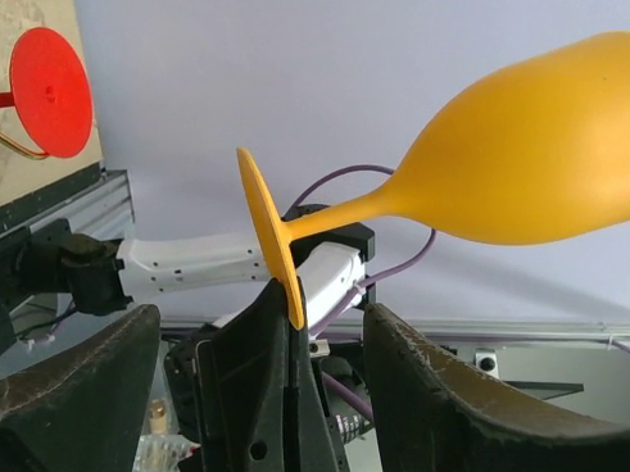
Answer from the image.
The spot at (626, 213) and the spot at (335, 290): distance? In mm, please.
320 mm
What's the camera depth reading for the spot at (494, 103)? In mm, please.
194 mm
How far away does the spot at (628, 57) sit from the point where this was shot? In mm, please.
193 mm
